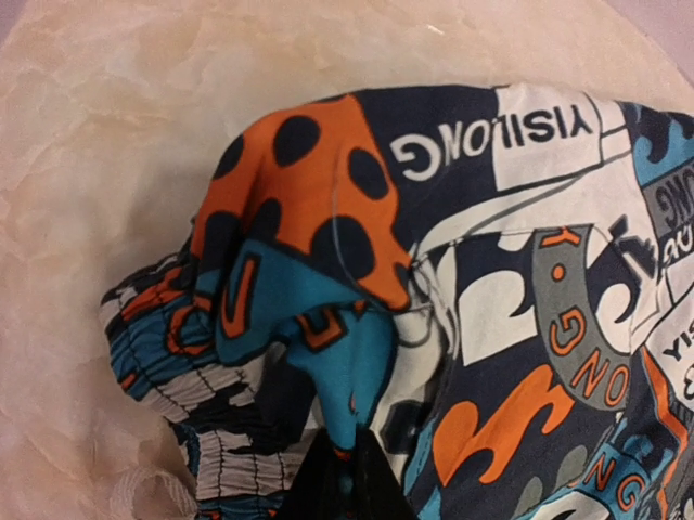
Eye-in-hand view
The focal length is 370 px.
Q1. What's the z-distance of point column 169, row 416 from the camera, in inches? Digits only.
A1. 3.6

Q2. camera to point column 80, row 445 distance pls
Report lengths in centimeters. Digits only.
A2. 9.5

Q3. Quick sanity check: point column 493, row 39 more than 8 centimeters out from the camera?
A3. Yes

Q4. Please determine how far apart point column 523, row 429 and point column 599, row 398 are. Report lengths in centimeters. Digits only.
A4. 5.0

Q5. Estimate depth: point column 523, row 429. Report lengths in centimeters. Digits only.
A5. 12.0

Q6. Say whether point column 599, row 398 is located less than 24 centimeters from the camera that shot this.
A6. Yes

